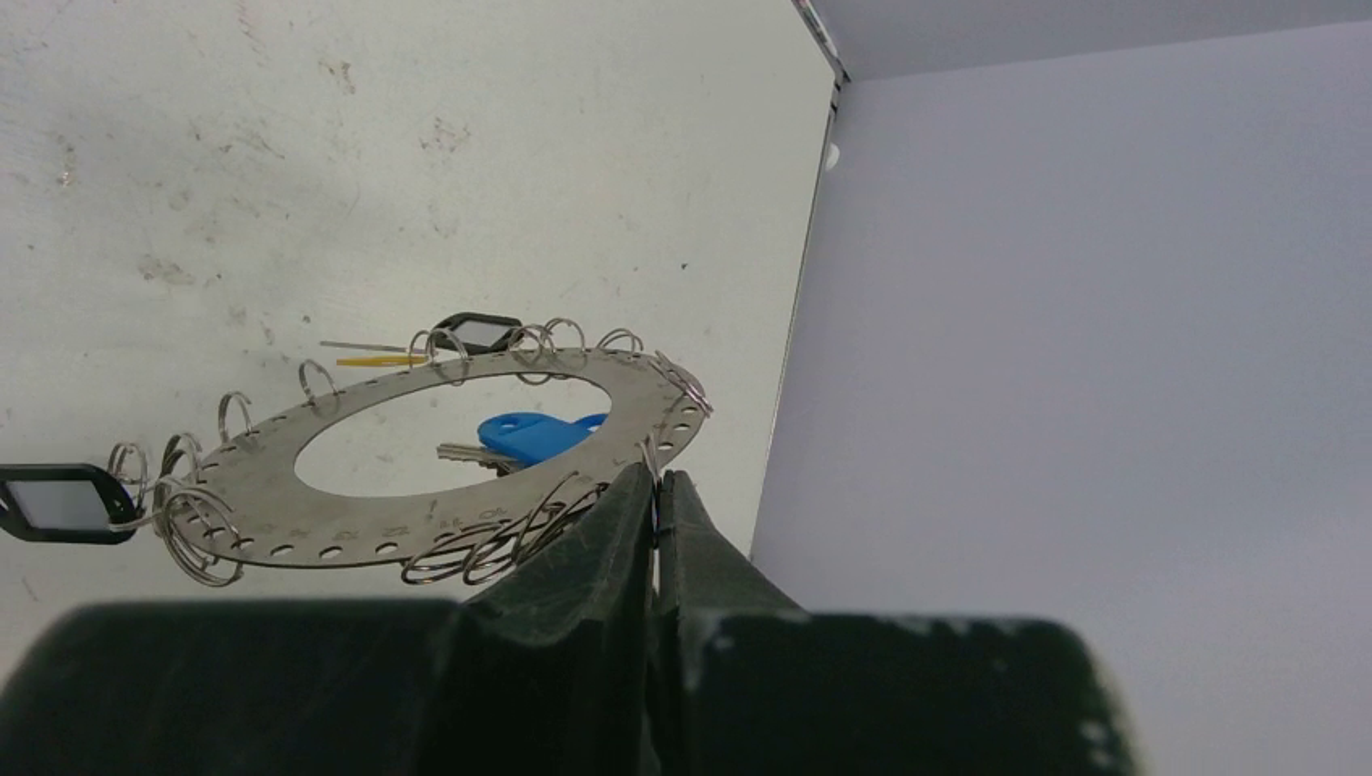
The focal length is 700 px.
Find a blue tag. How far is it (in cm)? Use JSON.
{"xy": [531, 437], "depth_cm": 18.7}
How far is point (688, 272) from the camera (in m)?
0.652
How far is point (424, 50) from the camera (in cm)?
39.7
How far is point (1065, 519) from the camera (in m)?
0.729
